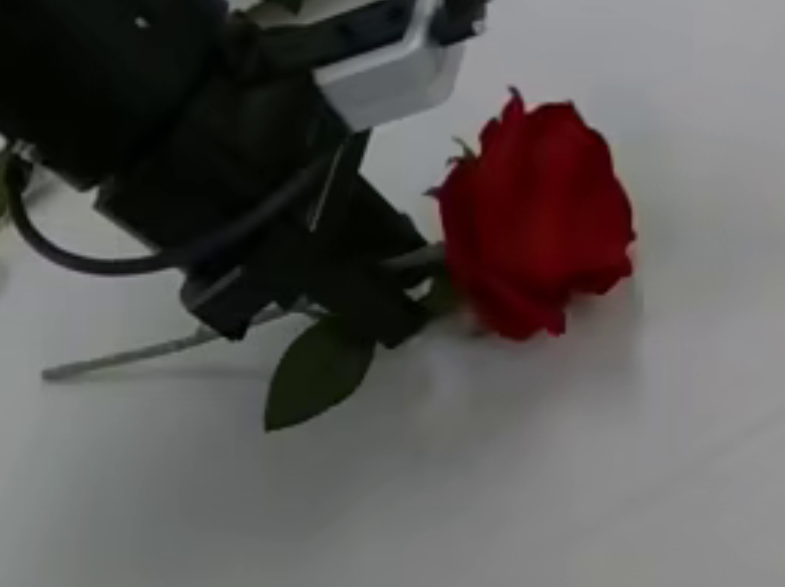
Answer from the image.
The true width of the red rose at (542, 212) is 2.9 inches.
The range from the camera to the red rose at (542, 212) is 16.9 inches.
